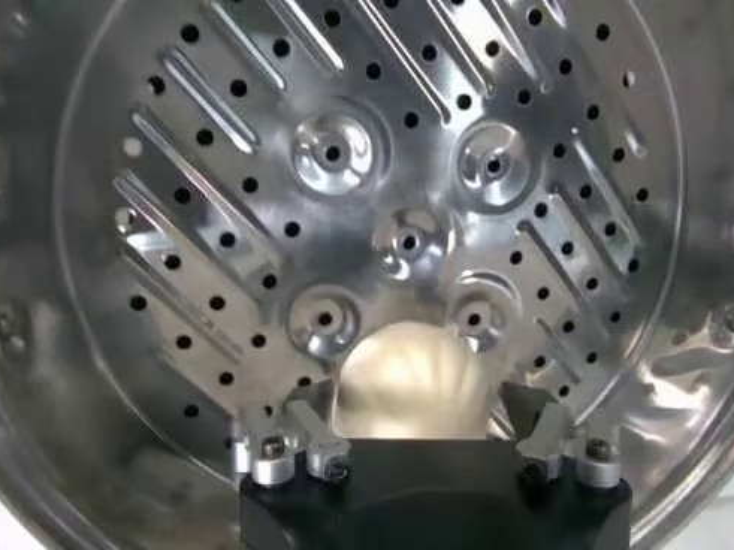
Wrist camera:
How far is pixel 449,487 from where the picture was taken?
The depth is 0.143 metres.

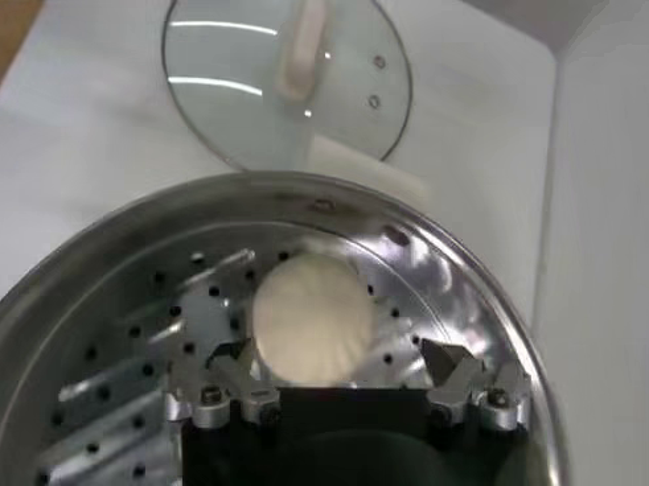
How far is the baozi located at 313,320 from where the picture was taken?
The depth is 0.253 metres.

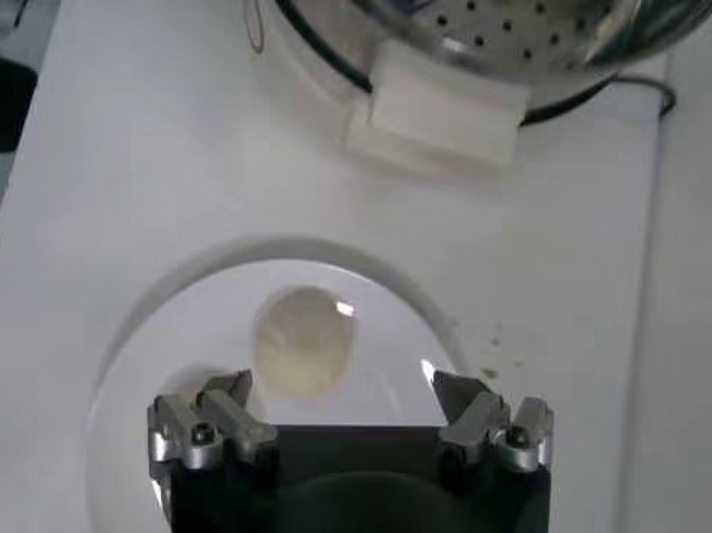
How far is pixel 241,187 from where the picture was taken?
The depth is 0.398 metres.

